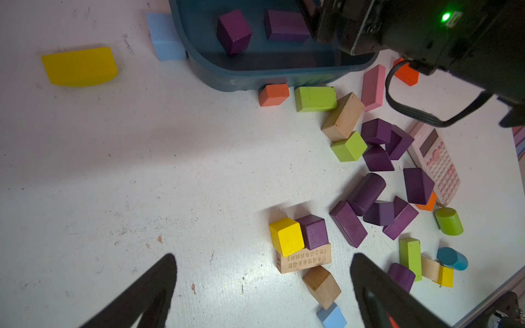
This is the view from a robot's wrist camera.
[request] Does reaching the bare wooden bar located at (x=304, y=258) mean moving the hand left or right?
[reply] Right.
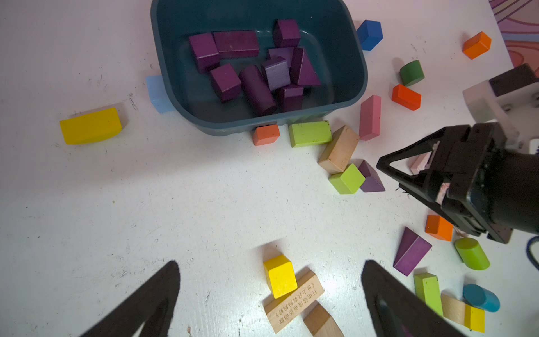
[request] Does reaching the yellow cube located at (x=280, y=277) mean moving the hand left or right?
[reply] Right.
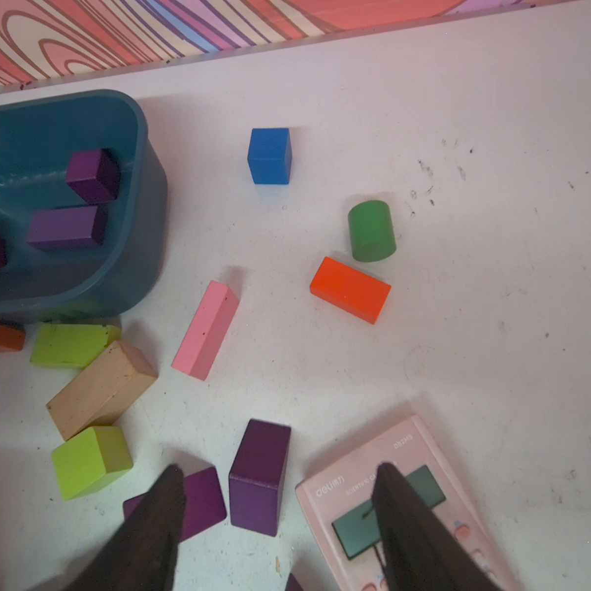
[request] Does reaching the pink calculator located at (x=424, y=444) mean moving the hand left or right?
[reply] Right.
